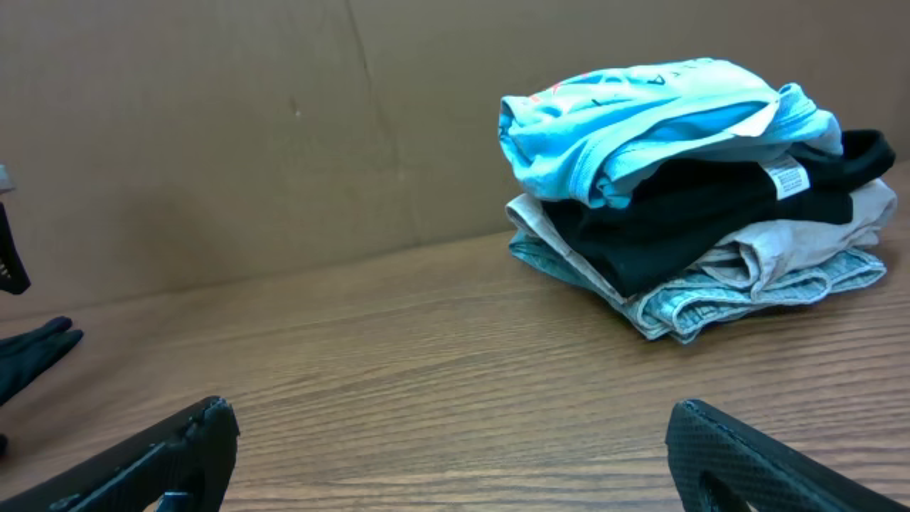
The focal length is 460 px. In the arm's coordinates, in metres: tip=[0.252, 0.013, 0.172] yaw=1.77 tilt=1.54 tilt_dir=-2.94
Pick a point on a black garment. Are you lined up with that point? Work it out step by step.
Black garment: pixel (703, 198)
Spot straight below the gripper: below the picture
Error right in the picture ≈ 0.165 m
Error up in the picture ≈ 0.239 m
Picture right, in the arm's axes = (cos(yaw), sin(yaw)) = (cos(1.77), sin(1.77)) = (-0.198, 0.980)
Picture up, in the arm's axes = (-sin(yaw), cos(yaw)) = (-0.980, -0.198)
Move = error right × picture right + error up × picture up = 0.165 × (-0.198, 0.980) + 0.239 × (-0.980, -0.198) = (-0.267, 0.114) m
New position = tip + move = (0.252, 0.013) + (-0.267, 0.114) = (-0.015, 0.127) m
Distance to move = √((-0.267)² + 0.114²) = 0.290 m
Lined up (within 0.02 m)? 0.290 ≥ 0.02, so no
